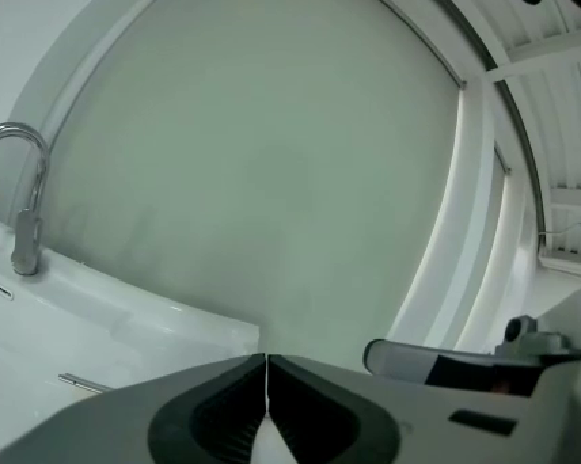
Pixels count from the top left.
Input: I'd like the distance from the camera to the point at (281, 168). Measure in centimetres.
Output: 65.9 centimetres.
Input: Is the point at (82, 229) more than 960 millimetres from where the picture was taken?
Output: Nope.
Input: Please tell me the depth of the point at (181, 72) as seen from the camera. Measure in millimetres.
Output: 510 millimetres.
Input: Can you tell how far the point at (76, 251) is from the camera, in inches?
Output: 16.5 inches.
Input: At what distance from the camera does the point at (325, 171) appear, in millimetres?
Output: 723 millimetres.
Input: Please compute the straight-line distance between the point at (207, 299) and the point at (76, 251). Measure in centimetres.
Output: 43.9 centimetres.
